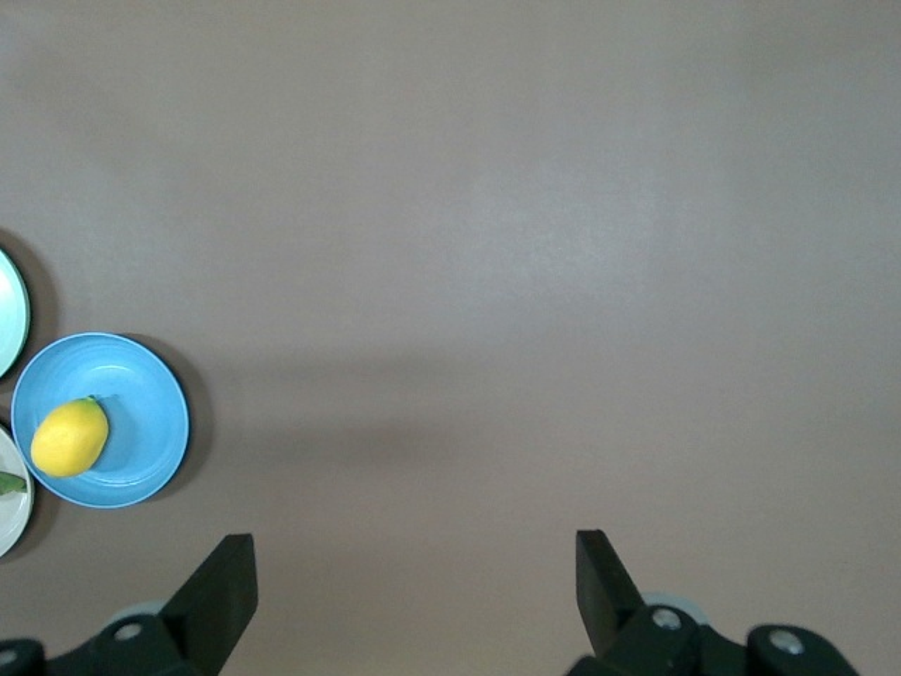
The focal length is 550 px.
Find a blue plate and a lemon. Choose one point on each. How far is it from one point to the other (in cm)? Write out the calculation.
Blue plate: pixel (107, 366), depth ≈ 60.6 cm
Lemon: pixel (71, 437), depth ≈ 55.7 cm
Gap across the image ≈ 7.1 cm
Depth gap = 60.6 − 55.7 = 4.9 cm
Total distance = √(gap across the image² + depth gap²) = √(7.1² + 4.9²) = 8.6 cm
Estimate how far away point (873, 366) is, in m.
0.591
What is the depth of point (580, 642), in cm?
63.1
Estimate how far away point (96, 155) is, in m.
0.594
